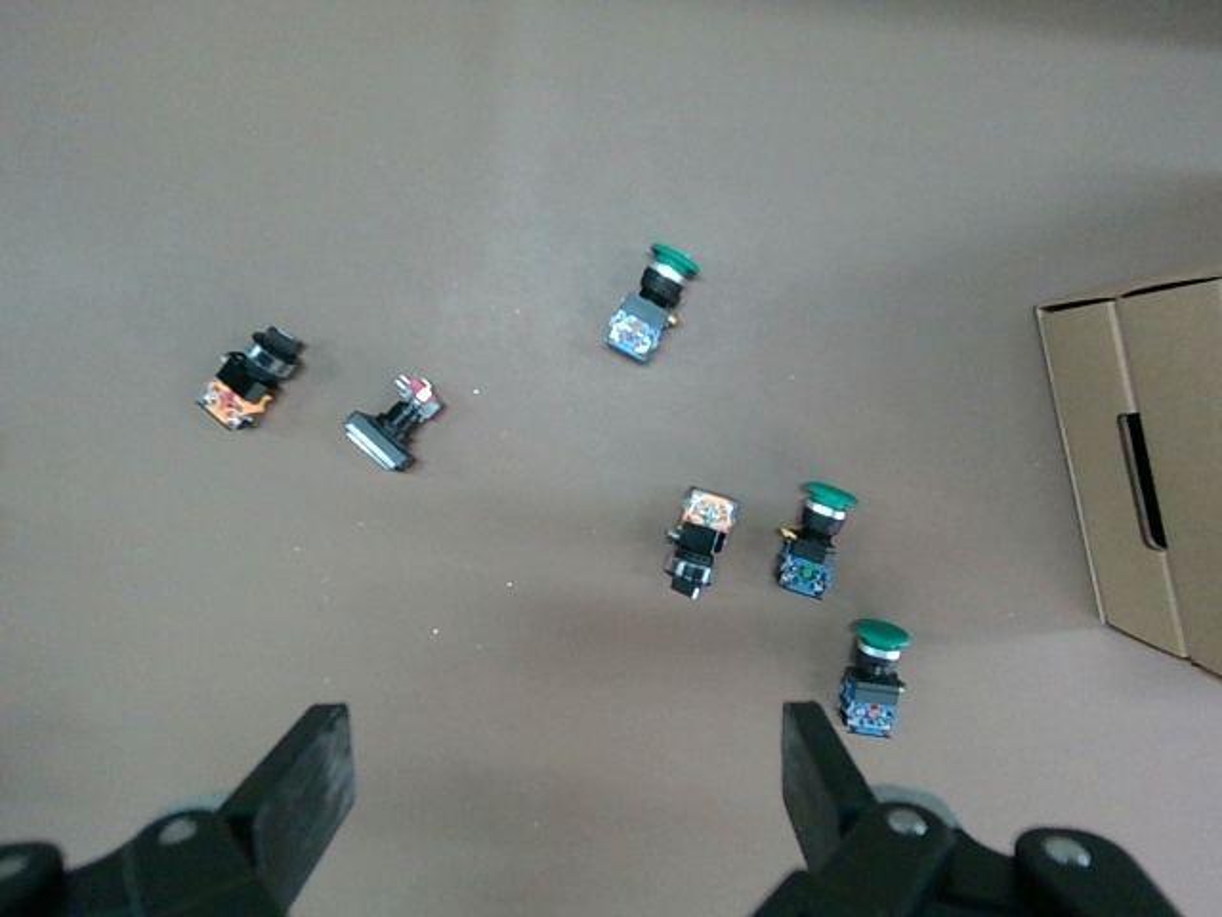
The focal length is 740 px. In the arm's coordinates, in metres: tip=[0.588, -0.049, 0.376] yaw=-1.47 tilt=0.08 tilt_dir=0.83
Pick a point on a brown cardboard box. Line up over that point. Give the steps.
Brown cardboard box: pixel (1135, 352)
Where the gripper would land: (623, 513)
Error right in the picture ≈ 0.307 m
Error up in the picture ≈ 0.106 m
Picture right, in the arm's axes = (cos(yaw), sin(yaw)) = (cos(-1.47), sin(-1.47)) = (0.101, -0.995)
Picture up, in the arm's axes = (-sin(yaw), cos(yaw)) = (0.995, 0.101)
Move = error right × picture right + error up × picture up = 0.307 × (0.101, -0.995) + 0.106 × (0.995, 0.101) = (0.136, -0.295) m
New position = tip + move = (0.588, -0.049) + (0.136, -0.295) = (0.724, -0.344) m
Distance to move = √(0.136² + (-0.295)²) = 0.325 m
Lined up before the move (within 0.02 m)? 0.325 ≥ 0.02, so no
